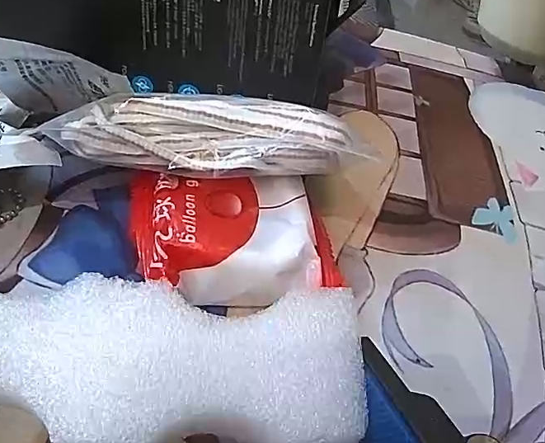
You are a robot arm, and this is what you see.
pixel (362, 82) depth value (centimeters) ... 27.4
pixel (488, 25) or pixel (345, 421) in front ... pixel (345, 421)
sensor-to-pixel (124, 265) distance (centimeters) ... 16.4
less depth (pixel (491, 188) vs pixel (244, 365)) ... pixel (244, 365)
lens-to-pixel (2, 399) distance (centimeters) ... 8.8
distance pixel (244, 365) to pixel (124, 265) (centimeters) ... 7.9
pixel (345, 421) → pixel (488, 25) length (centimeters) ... 35.2
